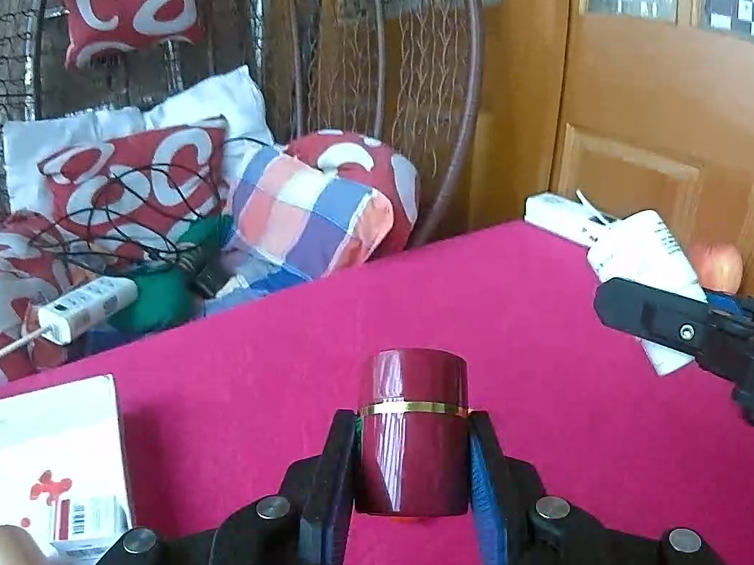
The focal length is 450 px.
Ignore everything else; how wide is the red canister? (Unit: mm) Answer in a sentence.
For the red canister, the width is 26mm.
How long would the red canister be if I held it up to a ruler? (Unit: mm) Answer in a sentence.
The physical length of the red canister comes to roughly 40mm.
